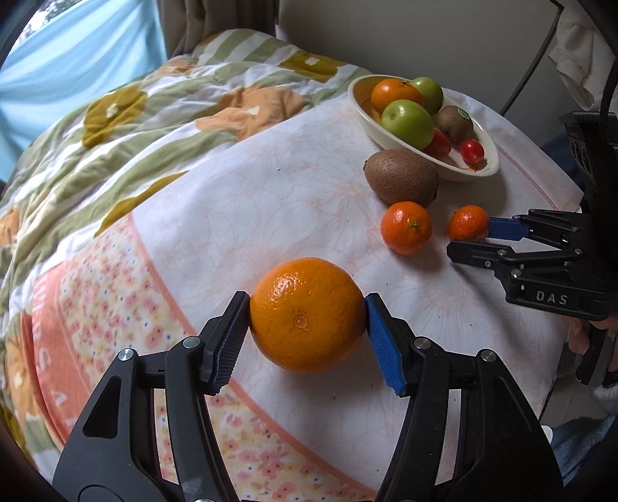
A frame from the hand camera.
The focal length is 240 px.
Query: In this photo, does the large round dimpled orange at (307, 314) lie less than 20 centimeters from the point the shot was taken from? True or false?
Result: True
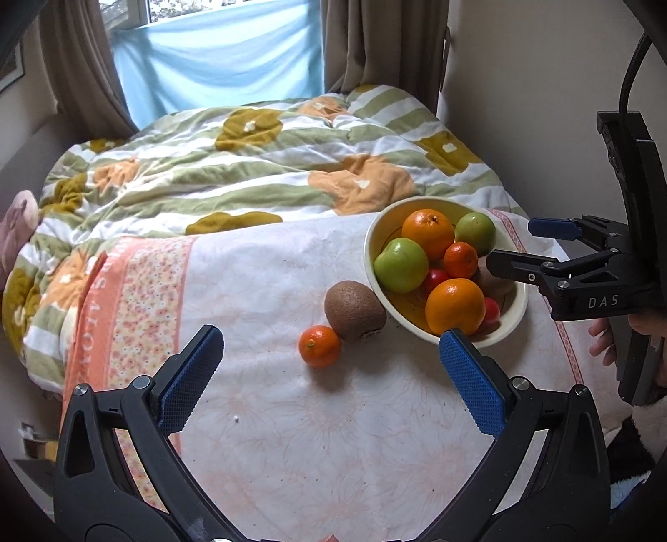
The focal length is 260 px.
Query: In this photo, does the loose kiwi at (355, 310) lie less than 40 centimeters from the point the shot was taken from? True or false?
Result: True
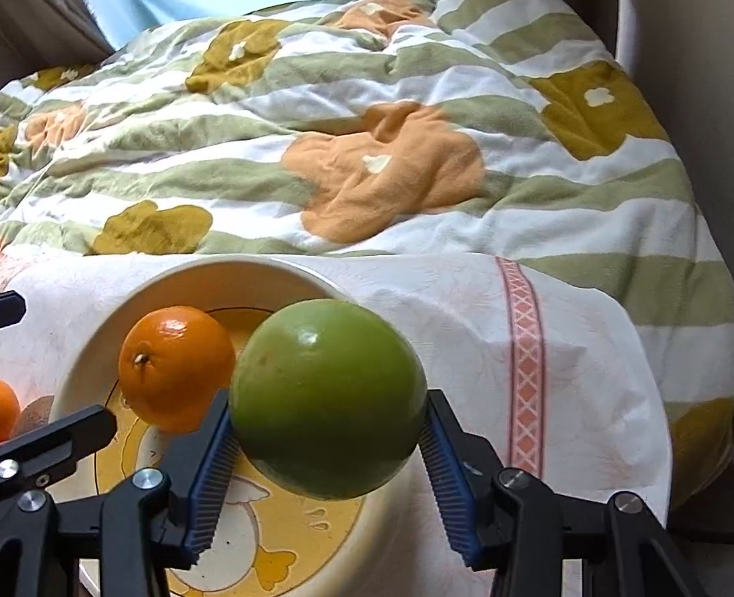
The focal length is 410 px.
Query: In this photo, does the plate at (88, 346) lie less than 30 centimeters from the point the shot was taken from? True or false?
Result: True
